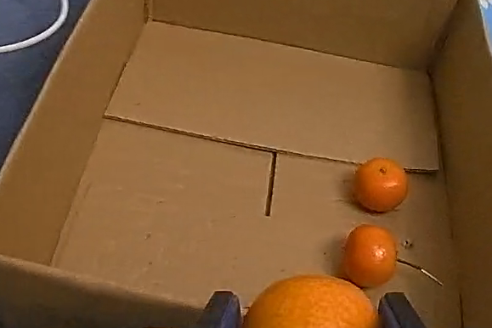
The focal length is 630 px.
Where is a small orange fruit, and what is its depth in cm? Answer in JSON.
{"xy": [378, 182], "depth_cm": 44.3}
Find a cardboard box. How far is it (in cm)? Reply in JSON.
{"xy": [208, 110], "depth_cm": 49.9}
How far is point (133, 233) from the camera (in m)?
0.41
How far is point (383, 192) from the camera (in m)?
0.44
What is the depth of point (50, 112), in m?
0.35
